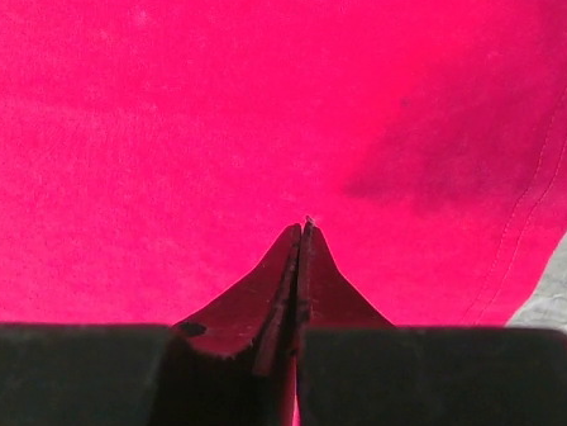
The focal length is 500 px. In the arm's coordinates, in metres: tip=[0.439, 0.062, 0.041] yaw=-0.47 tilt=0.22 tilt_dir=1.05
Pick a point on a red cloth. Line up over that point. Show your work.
Red cloth: at (162, 69)
Where the gripper would land: (304, 184)
Error right in the picture: about -0.040 m
Error up in the picture: about 0.043 m
Picture right, in the arm's axes = (cos(yaw), sin(yaw)) = (cos(-0.47), sin(-0.47)) = (0.892, -0.453)
Picture up, in the arm's axes = (-sin(yaw), cos(yaw)) = (0.453, 0.892)
Move = error right * picture right + error up * picture up = -0.040 * (0.892, -0.453) + 0.043 * (0.453, 0.892) = (-0.016, 0.056) m
New position = tip + move = (0.439, 0.062) + (-0.016, 0.056) = (0.423, 0.118) m
Distance to move = sqrt((-0.016)^2 + 0.056^2) = 0.058 m
Already lined up (within 0.02 m)? 0.058 >= 0.02, so no
